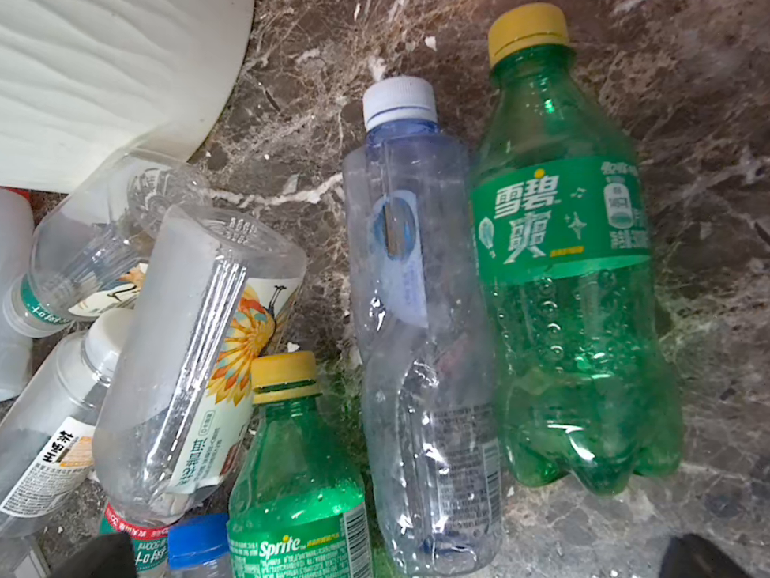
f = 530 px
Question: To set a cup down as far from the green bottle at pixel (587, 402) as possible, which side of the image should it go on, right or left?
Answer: left

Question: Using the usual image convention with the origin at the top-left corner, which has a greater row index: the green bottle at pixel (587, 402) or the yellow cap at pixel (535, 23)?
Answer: the green bottle

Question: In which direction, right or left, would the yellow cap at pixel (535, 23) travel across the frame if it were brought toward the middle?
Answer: left

